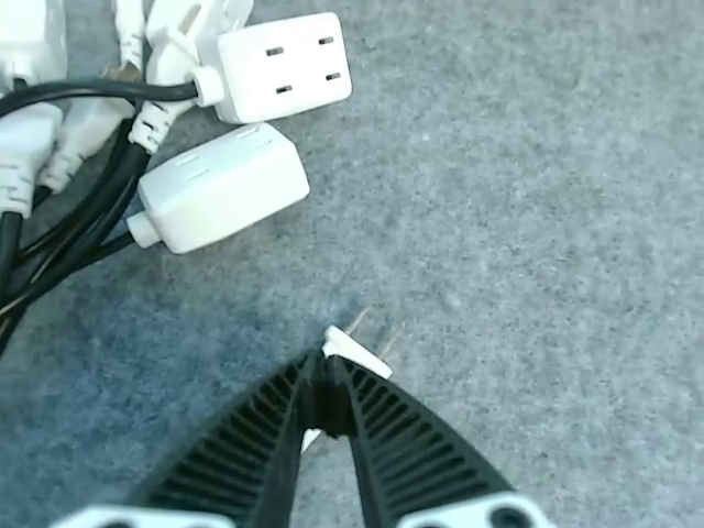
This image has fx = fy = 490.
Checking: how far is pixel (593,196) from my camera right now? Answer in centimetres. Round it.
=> 20
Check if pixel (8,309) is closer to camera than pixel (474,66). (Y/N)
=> Y.
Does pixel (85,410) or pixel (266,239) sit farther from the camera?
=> pixel (266,239)
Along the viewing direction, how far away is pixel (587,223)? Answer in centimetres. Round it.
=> 20
